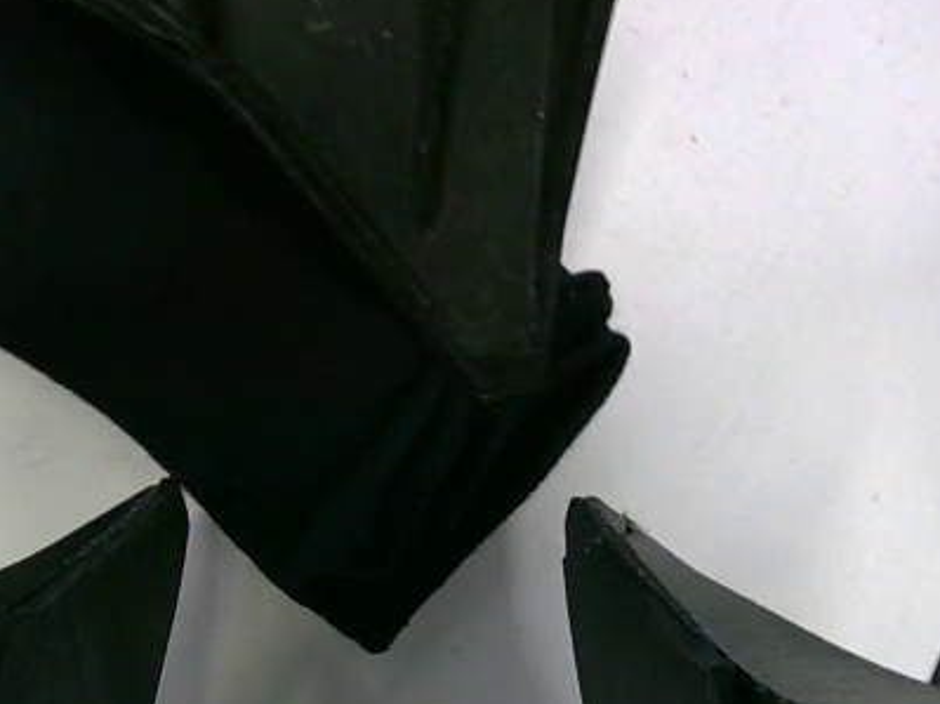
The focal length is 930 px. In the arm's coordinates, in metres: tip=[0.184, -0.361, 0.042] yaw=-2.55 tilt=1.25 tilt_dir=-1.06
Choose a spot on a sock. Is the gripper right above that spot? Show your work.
Sock: at (133, 234)
Going straight down, the gripper lands at: (342, 548)
Error right in the image ≈ -0.045 m
Error up in the image ≈ 0.058 m
Image right, in the arm's axes = (cos(yaw), sin(yaw)) = (cos(-2.55), sin(-2.55)) = (-0.830, -0.558)
Image up, in the arm's axes = (-sin(yaw), cos(yaw)) = (0.558, -0.830)
Move = error right × image right + error up × image up = -0.045 × (-0.830, -0.558) + 0.058 × (0.558, -0.830) = (0.070, -0.023) m
New position = tip + move = (0.184, -0.361) + (0.070, -0.023) = (0.254, -0.384) m
Length of the move = √(0.070² + (-0.023)²) = 0.074 m
Lined up (within 0.02 m)? 0.074 ≥ 0.02, so no
